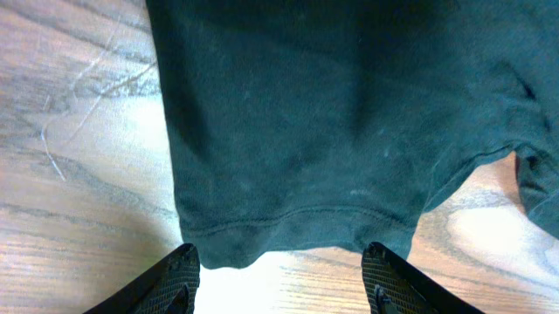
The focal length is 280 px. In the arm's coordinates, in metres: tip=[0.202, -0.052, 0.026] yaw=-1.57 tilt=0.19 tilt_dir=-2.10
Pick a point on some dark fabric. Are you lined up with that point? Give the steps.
Dark fabric: at (344, 103)
Where the gripper would land: (265, 185)
Gap right in the picture ≈ 0.032 m
Gap up in the picture ≈ 0.038 m
Picture right, in the arm's axes = (cos(yaw), sin(yaw)) = (cos(-1.57), sin(-1.57)) = (0.001, -1.000)
Picture up, in the arm's axes = (-sin(yaw), cos(yaw)) = (1.000, 0.001)
Move = gap right × picture right + gap up × picture up = 0.032 × (0.001, -1.000) + 0.038 × (1.000, 0.001) = (0.038, -0.032) m
New position = tip + move = (0.202, -0.052) + (0.038, -0.032) = (0.240, -0.084) m
Length of the move = √(0.038² + (-0.032)²) = 0.050 m
Lined up (within 0.02 m)? 0.050 ≥ 0.02, so no
